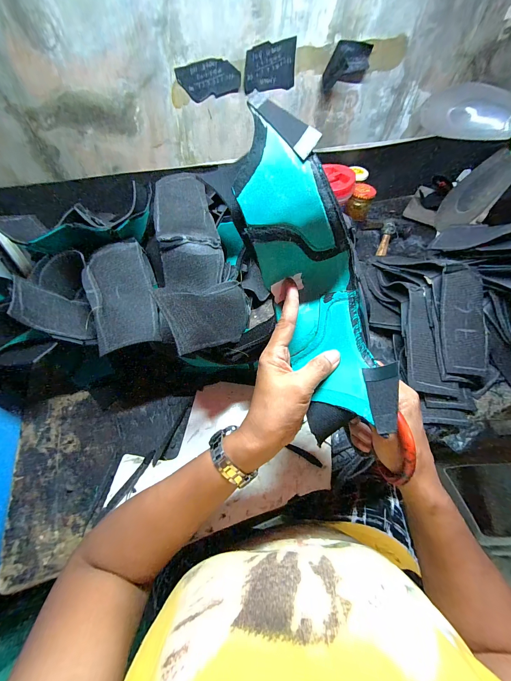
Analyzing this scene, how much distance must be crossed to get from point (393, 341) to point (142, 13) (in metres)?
0.69

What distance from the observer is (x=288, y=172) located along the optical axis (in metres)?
0.20

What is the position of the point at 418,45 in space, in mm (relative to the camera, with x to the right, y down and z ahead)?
(338, -615, 534)

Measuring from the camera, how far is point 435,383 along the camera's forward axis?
434mm

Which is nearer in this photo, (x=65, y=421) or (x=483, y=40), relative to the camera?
(x=65, y=421)

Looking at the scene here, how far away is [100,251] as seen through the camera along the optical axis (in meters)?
0.41

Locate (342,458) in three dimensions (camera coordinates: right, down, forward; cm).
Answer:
(13.3, 18.0, 40.0)

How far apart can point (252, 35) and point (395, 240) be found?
51.9 cm

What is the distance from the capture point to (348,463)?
397mm

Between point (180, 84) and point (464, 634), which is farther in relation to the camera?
point (180, 84)

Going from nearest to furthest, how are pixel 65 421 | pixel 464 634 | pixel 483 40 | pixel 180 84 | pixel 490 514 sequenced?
pixel 464 634
pixel 65 421
pixel 180 84
pixel 483 40
pixel 490 514

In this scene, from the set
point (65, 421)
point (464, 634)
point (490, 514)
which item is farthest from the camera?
point (490, 514)

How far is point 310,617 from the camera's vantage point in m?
0.20

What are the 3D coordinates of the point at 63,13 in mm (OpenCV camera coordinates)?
(-290, -495, 380)

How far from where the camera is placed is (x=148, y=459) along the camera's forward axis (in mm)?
370

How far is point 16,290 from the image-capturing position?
1.099ft

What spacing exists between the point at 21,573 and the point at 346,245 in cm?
53.7

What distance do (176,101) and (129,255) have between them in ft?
1.16

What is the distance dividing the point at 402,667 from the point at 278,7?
82.4 centimetres

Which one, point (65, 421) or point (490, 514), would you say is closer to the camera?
point (65, 421)

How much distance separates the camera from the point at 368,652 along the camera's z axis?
0.573 ft

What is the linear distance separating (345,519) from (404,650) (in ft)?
1.13

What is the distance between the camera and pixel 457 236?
51.3 cm
